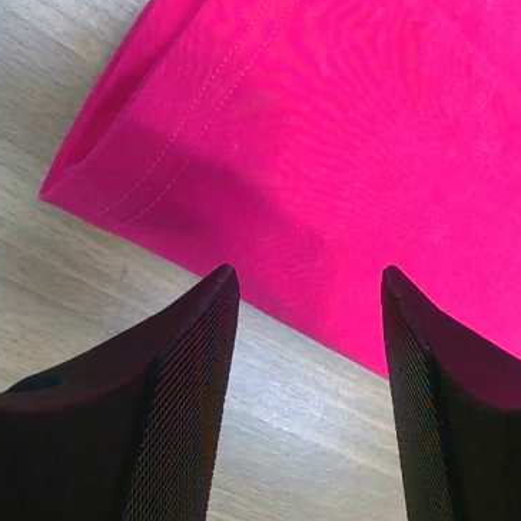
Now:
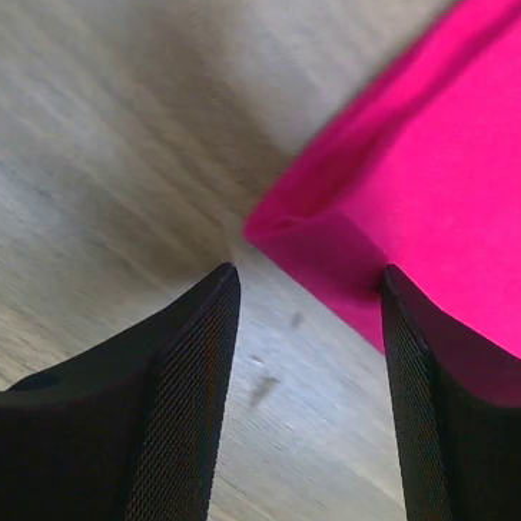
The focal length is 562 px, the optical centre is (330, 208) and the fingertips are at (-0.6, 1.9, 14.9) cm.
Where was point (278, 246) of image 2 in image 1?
[69, 192]
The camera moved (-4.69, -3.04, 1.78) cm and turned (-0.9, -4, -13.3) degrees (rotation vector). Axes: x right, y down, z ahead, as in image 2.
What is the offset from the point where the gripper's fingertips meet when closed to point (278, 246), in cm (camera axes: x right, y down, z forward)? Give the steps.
Match in image 1: (69, 192)
Lens distortion: small
Corrected for the turn = (69, 192) rotated by (0.9, 4, 13.3) degrees = (126, 130)
Parallax in x = 126 − 278 = -152 px
Pixels from centre = 126 − 330 = -204 px
Depth = (focal length × move right − pixels from centre × move ahead) ÷ parallax = (562 × (-4.69) − (-204) × 1.78) ÷ (-152) = (-2635.78 − (-363.12)) ÷ (-152) = -2272.66 ÷ (-152) = 15.0 cm
Right of the camera = (x − centre x) × depth ÷ focal length = (278 − 330) × 15.0 ÷ 562 = -1.4 cm
Down from the camera = (y − centre y) × depth ÷ focal length = (246 − 208) × 15.0 ÷ 562 = 1.0 cm
From the fingertips = (right, down, depth) − fingertips = (-1.4, 1.0, 15.0) − (-0.6, 1.9, 14.9) = (-0.8, -0.9, 0.1) cm
Is that point where the fingertips would close? maybe
